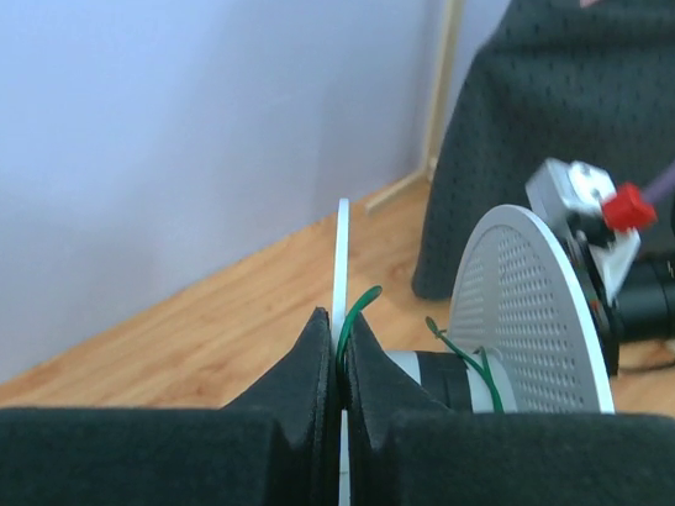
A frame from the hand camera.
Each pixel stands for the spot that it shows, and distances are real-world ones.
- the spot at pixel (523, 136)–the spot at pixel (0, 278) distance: 56.9 centimetres
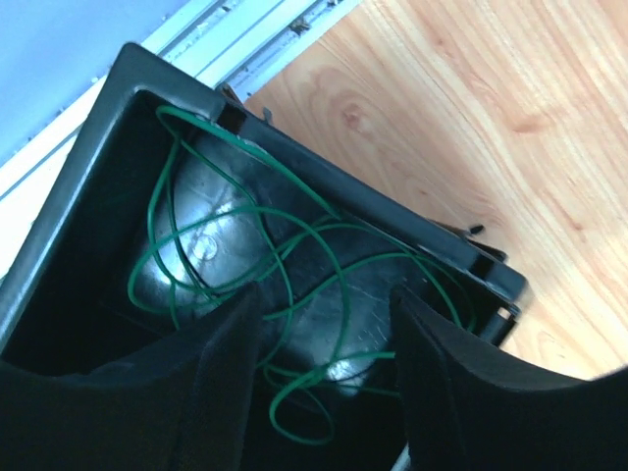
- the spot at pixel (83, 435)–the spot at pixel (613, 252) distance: 24.6 centimetres
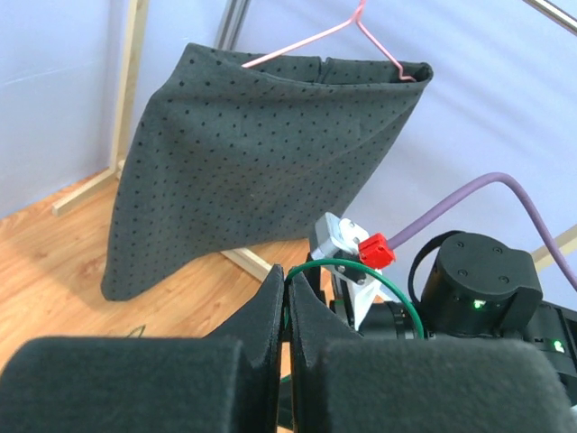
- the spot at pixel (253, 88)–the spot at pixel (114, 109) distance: 37.6 centimetres
